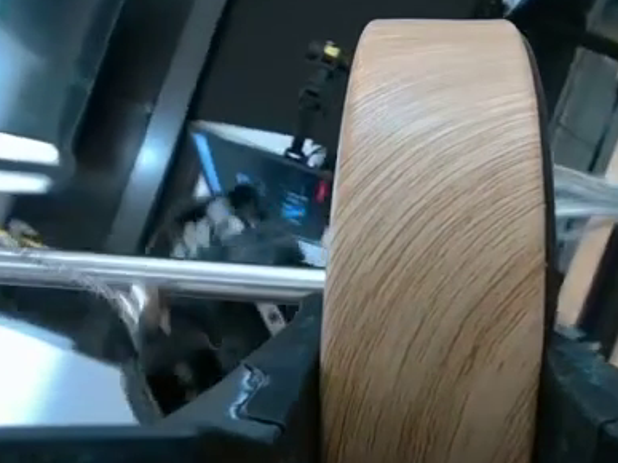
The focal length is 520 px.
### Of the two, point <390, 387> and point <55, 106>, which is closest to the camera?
Point <390, 387>

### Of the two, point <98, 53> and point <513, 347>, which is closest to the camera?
Point <513, 347>

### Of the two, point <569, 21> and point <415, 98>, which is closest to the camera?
Point <415, 98>

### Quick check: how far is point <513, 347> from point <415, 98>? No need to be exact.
4 cm

